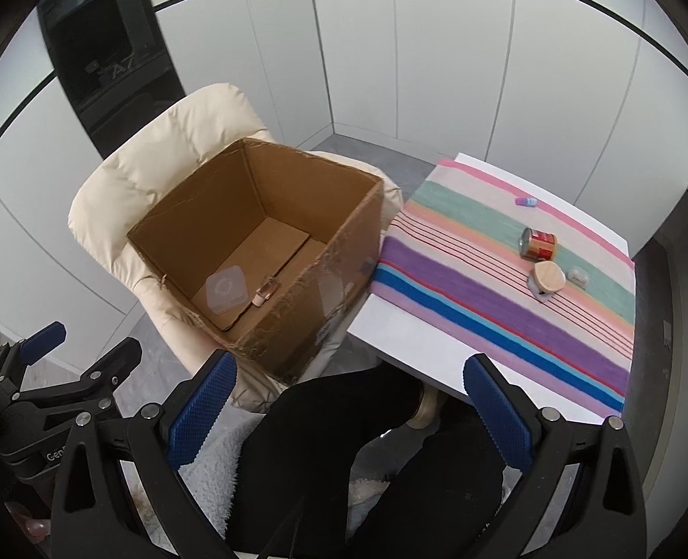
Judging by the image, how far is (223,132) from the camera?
0.531 metres

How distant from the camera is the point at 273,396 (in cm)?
40.1

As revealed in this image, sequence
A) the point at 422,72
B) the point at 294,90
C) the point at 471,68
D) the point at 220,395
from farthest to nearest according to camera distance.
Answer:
the point at 294,90 > the point at 422,72 > the point at 471,68 > the point at 220,395

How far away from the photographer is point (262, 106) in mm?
1022

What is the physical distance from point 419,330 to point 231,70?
3.698 ft

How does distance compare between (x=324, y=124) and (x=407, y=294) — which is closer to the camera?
(x=407, y=294)

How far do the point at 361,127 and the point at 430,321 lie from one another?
131.8cm

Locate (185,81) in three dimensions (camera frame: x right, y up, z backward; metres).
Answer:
(-0.572, 0.702, -0.667)

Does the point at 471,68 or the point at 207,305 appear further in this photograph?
the point at 471,68

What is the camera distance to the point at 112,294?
83.5cm

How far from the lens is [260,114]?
3.422ft

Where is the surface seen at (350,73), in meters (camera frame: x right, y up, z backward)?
(0.029, 1.032, -1.096)

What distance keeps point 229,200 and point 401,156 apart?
3.652 feet

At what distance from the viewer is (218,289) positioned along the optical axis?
1.606ft

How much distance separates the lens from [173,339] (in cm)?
35.5

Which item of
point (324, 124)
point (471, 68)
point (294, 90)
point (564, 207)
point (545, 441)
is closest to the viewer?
point (545, 441)

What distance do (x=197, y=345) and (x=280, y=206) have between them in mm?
324

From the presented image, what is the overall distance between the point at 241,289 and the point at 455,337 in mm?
382

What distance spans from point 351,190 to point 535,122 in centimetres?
94.7

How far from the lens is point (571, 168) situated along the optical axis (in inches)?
30.32

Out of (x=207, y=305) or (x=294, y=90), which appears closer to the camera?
(x=207, y=305)

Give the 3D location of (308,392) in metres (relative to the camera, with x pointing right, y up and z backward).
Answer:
(-0.053, -0.169, -0.387)

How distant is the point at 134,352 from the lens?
0.127 meters
